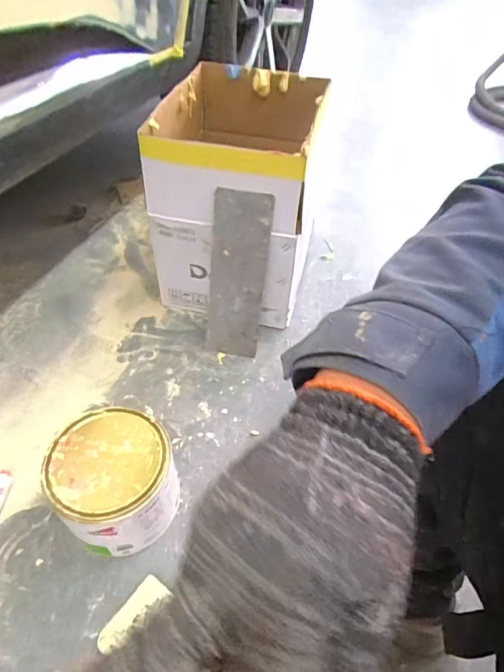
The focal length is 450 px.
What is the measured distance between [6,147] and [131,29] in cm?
36.2

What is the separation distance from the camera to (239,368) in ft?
2.785

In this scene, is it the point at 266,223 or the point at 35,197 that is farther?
the point at 35,197

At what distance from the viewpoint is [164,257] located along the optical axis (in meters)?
0.870

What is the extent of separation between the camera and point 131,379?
0.839 metres

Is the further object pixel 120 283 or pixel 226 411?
pixel 120 283

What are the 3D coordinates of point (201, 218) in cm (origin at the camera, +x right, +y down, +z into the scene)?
(-8.7, -20.2, 77.0)

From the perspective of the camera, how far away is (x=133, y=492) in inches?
21.90

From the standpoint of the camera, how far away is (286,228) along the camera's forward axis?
2.435 ft

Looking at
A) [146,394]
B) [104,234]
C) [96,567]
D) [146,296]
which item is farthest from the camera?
[104,234]

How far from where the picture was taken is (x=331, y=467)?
17.7cm

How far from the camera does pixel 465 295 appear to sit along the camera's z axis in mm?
227

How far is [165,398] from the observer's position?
80.8 cm

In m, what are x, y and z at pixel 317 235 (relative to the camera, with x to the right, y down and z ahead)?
(0.162, -0.249, 1.117)

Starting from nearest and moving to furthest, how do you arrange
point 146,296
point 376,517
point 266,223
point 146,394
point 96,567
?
point 376,517, point 96,567, point 266,223, point 146,394, point 146,296

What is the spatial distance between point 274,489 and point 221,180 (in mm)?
623

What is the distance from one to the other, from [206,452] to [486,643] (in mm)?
475

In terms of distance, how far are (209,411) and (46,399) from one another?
294 millimetres

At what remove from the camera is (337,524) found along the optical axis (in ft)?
0.524

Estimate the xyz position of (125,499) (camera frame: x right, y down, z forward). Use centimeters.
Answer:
(-15.5, 20.0, 54.9)

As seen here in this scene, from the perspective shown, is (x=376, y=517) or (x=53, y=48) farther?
(x=53, y=48)

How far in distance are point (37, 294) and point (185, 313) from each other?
0.333m

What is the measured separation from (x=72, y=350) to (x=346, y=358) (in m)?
0.782
